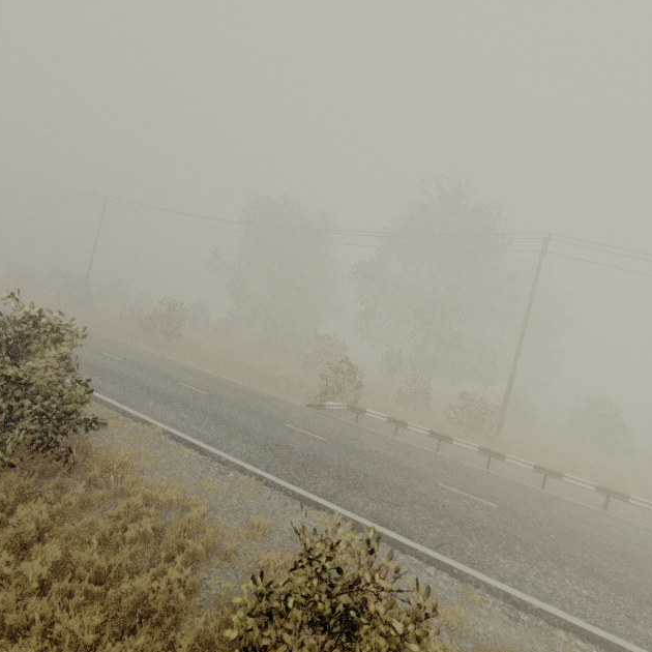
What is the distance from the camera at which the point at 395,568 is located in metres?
3.55

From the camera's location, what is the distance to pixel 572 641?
5.94 m

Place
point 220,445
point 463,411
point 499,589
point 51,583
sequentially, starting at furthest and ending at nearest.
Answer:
point 463,411 → point 220,445 → point 499,589 → point 51,583

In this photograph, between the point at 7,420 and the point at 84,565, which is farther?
the point at 7,420

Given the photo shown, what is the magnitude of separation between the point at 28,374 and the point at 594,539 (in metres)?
14.7

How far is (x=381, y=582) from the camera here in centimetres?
330

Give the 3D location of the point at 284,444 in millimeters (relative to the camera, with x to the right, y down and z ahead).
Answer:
(-1412, 4007, 11121)

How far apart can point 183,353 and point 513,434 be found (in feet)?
75.6

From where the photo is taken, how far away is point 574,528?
9.79 metres

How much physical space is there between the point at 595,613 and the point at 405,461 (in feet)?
20.0

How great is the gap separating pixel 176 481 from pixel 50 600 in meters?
3.60

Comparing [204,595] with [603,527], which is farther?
[603,527]

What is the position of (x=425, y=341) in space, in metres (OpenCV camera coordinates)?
(7.28, 1.13, 24.16)

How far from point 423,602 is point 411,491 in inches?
279

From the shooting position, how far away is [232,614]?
5036mm

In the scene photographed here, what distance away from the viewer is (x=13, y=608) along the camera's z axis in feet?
14.1

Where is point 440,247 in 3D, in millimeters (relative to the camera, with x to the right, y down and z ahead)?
(9176, -6233, 26656)

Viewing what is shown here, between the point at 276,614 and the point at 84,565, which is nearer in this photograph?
the point at 276,614

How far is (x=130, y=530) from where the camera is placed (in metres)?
6.07

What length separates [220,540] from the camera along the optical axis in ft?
21.2

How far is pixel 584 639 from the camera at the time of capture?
6.02 metres

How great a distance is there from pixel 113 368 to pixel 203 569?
12.6 m

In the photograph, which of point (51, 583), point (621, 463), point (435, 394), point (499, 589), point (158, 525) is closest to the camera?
point (51, 583)
